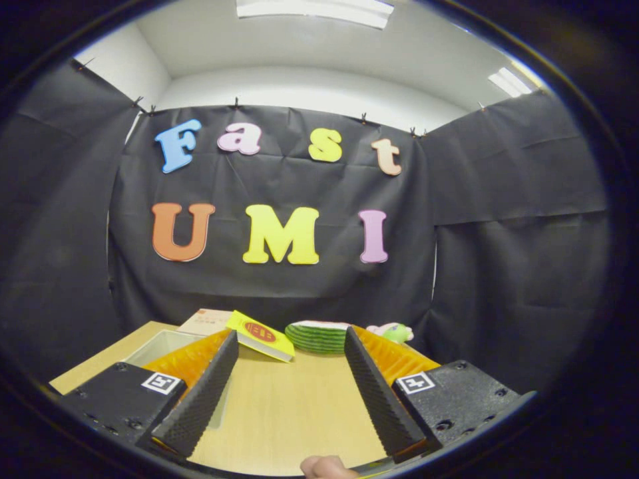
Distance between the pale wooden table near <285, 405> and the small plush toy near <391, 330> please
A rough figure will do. approx 50cm
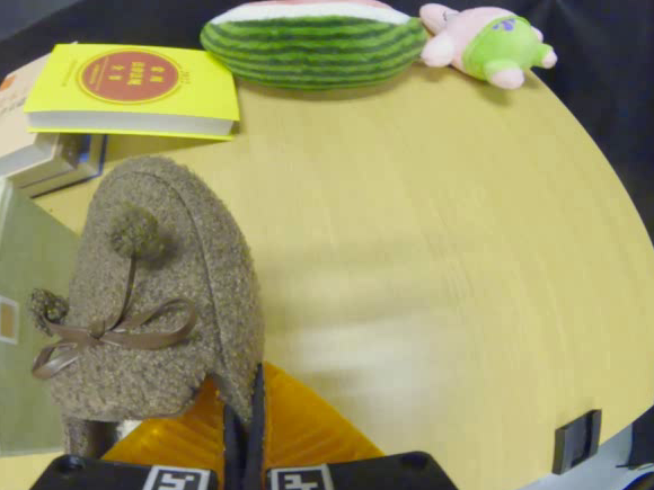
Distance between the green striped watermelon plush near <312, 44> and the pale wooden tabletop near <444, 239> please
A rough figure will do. approx 29cm
